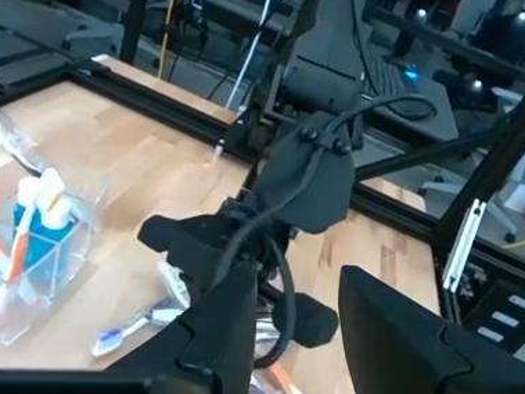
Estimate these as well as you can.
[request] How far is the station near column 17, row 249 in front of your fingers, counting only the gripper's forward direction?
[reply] 210 mm
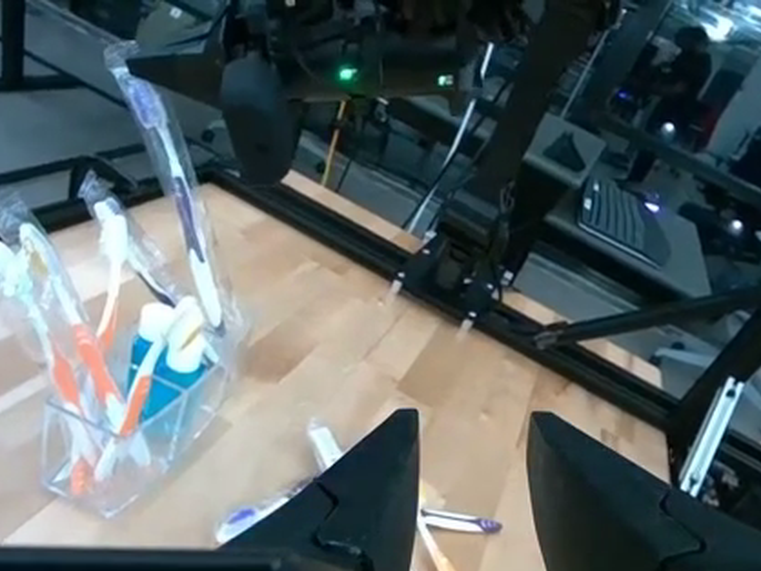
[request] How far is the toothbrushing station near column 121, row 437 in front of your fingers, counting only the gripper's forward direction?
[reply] 222 mm
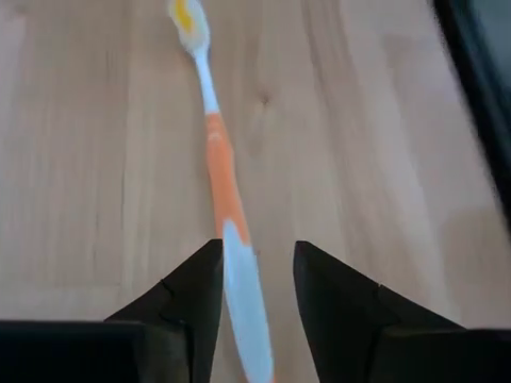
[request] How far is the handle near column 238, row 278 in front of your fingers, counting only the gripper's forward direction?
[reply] 17 mm
